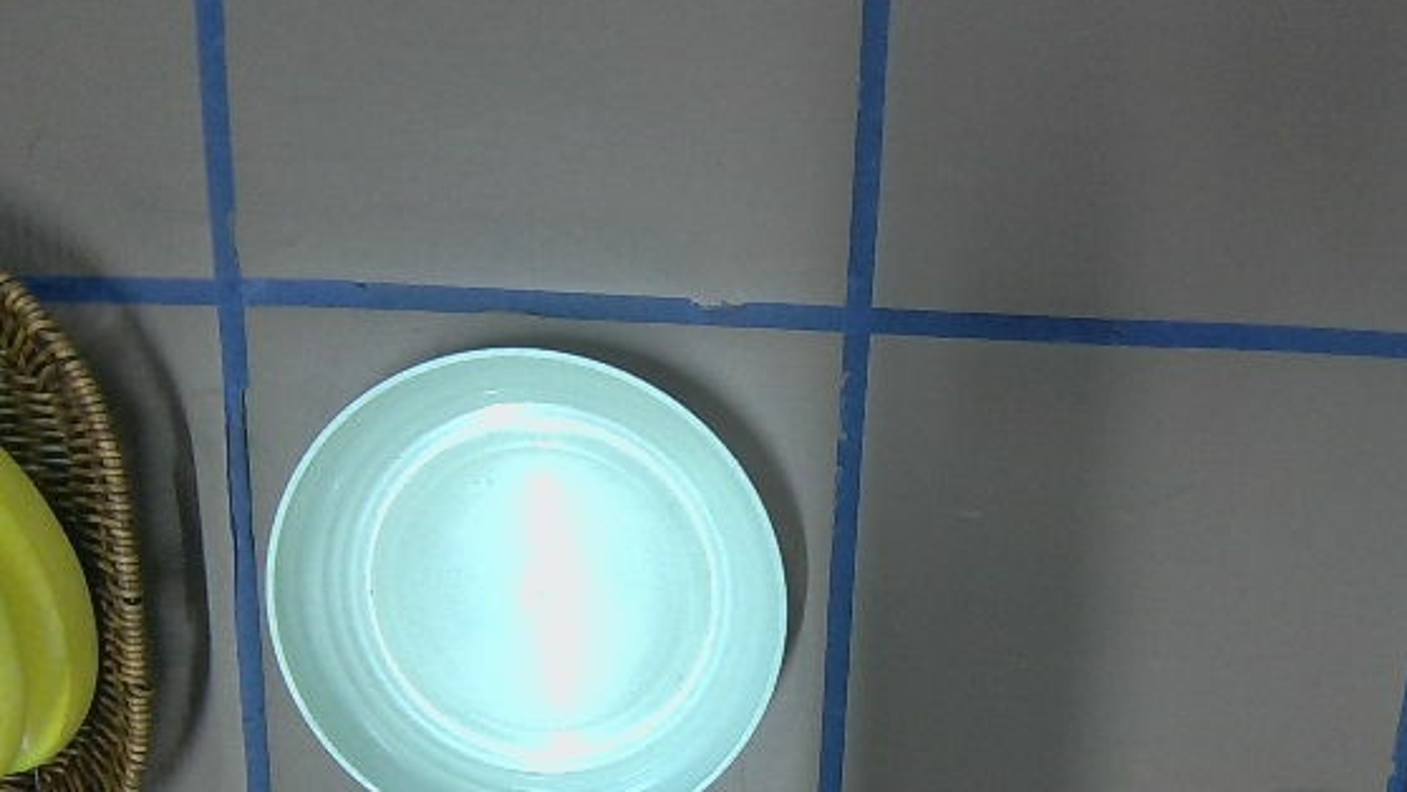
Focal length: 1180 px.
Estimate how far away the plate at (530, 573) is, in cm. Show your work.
Physical span ~ 19.8 cm
Edge pixels: (268, 596), (785, 596)
Span in the image = 785 - 268 = 517 px
Distance = focal length * physical span / span in the image = 1180 * 19.8 / 517 = 45.2 cm
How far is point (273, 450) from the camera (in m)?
0.458
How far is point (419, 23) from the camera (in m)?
0.422
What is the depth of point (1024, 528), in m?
0.467
